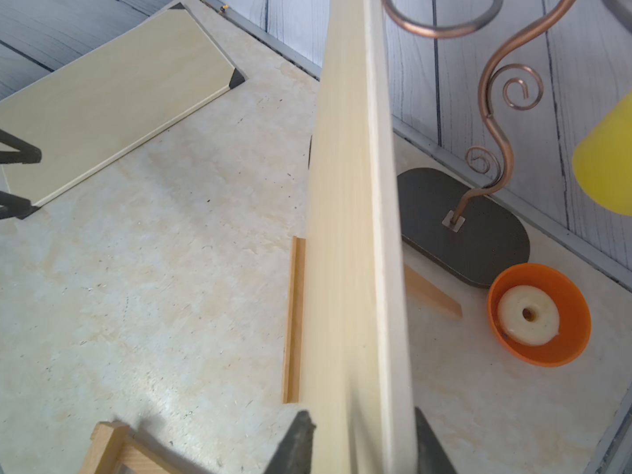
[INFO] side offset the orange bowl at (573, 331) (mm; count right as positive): 244
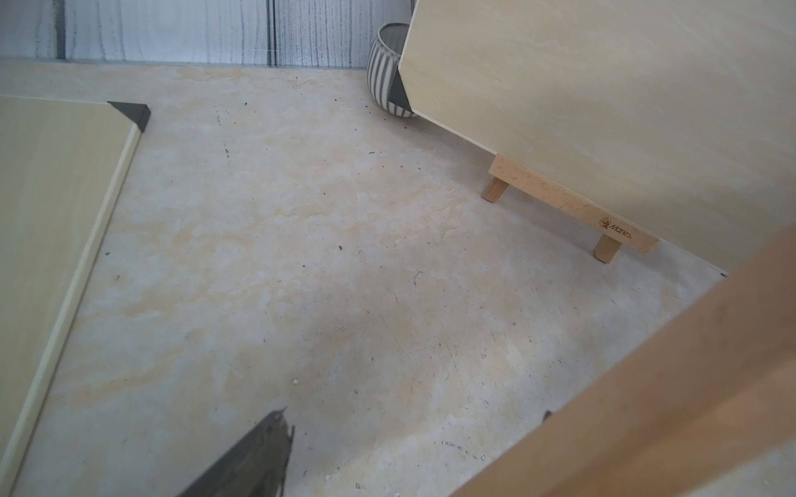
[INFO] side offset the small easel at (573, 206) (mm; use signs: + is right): 179
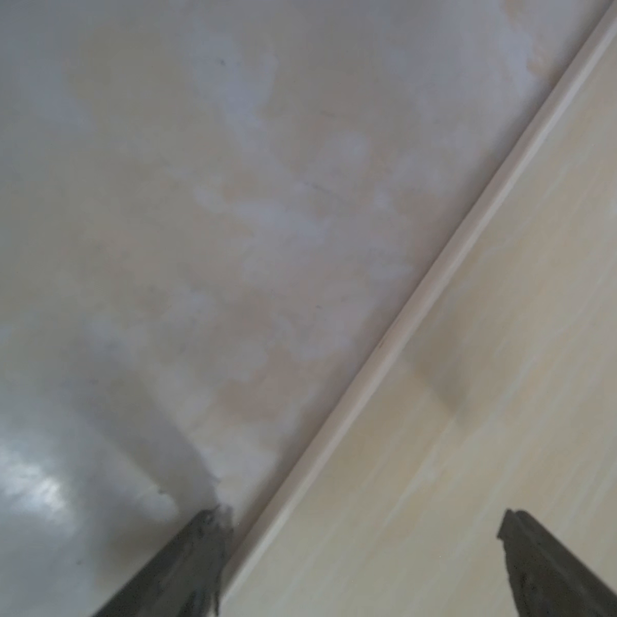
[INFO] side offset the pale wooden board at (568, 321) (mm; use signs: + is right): 85
